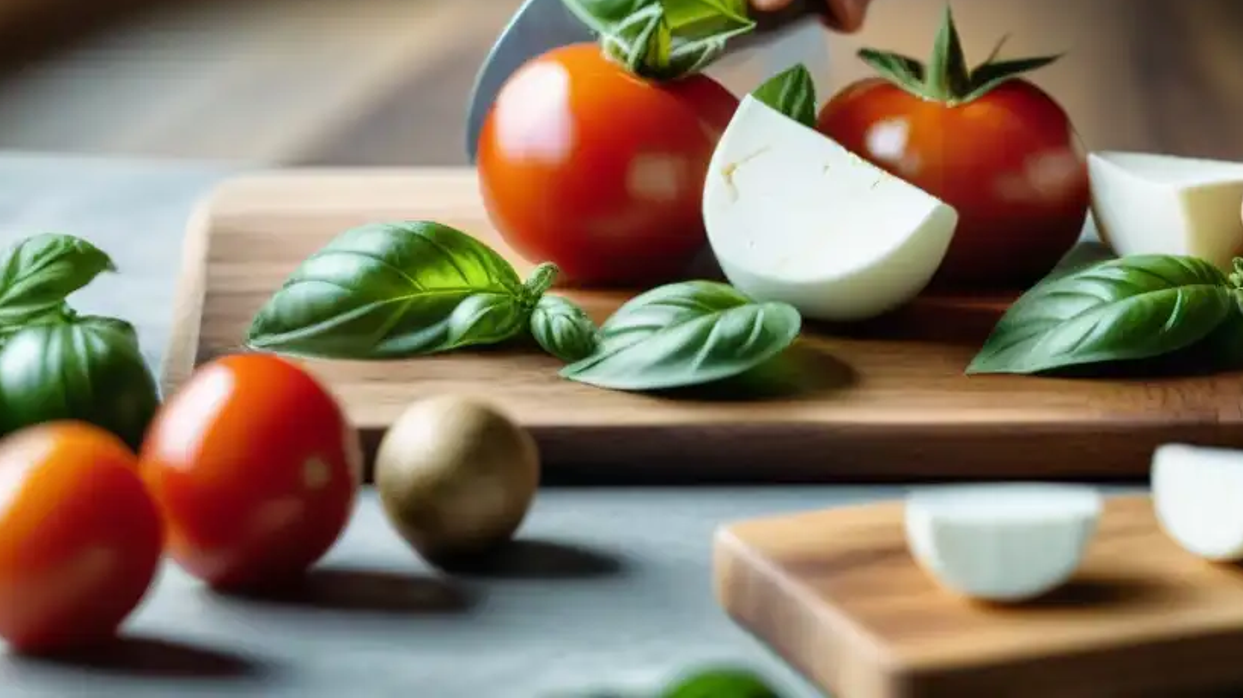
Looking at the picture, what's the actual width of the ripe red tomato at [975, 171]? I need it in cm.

6.9 centimeters.

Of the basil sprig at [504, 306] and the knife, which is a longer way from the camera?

The knife.

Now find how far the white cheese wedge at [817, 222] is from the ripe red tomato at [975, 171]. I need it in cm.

5.6 centimeters.

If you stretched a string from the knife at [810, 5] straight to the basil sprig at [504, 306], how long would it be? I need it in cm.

18.9 centimeters.

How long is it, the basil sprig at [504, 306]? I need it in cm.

11.9 centimeters.

